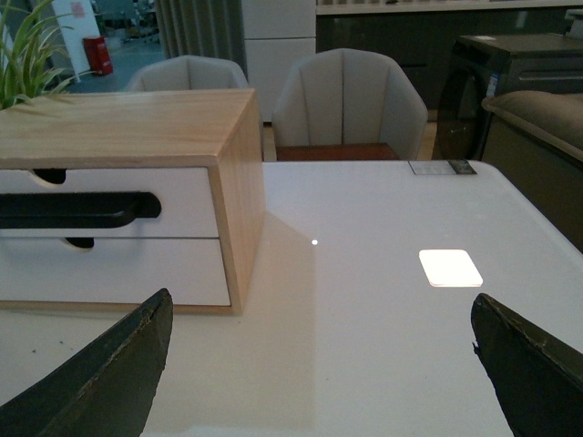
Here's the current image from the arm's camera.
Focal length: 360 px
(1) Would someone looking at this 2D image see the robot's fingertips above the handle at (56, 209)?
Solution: No.
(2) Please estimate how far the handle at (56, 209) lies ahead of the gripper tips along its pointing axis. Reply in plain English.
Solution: Something like 229 mm.
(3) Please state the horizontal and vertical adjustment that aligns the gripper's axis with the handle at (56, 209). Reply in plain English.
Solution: Shift 235 mm to the left and 93 mm down.
